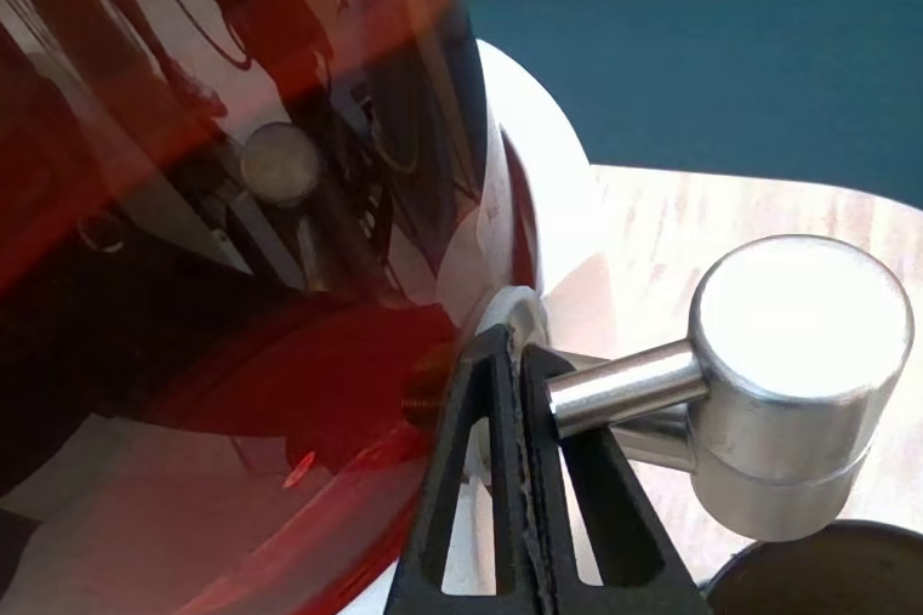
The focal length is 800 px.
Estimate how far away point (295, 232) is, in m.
0.09
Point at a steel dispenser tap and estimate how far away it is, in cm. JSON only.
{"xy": [795, 368], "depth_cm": 9.0}
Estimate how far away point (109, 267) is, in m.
0.08
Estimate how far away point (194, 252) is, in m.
0.09
